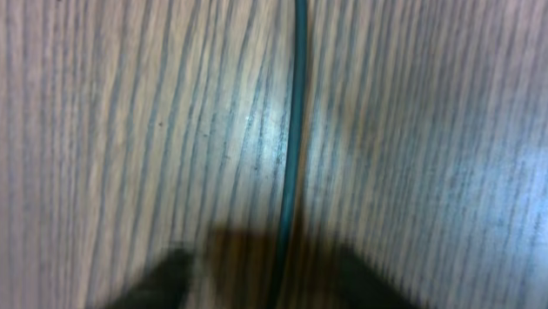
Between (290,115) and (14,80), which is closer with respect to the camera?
(290,115)

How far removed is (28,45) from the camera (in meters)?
0.125

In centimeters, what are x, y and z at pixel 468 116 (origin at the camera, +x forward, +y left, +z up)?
(8.9, -6.1, 1.2)

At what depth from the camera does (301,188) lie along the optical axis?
101 millimetres

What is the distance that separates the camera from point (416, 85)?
91 millimetres

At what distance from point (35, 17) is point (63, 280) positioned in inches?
4.64

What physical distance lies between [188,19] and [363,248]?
10.6 cm

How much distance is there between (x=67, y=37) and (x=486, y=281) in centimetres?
18.5

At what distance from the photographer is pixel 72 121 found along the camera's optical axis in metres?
0.121

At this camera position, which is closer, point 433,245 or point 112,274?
point 433,245

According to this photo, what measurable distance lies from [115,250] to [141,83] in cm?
7.1

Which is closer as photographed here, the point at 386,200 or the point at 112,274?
the point at 386,200

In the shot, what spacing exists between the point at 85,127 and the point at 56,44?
40mm

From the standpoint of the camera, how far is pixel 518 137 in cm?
8.6

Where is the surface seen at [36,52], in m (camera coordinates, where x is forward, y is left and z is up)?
(0.122, 0.105, 0.045)

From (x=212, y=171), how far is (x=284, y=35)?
0.056 meters

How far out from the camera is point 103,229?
0.120m

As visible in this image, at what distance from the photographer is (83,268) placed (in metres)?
0.123

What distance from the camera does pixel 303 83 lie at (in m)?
0.098

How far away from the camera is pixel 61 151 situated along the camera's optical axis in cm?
12.3

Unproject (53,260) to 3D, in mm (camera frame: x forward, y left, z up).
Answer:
(127, 101, -49)
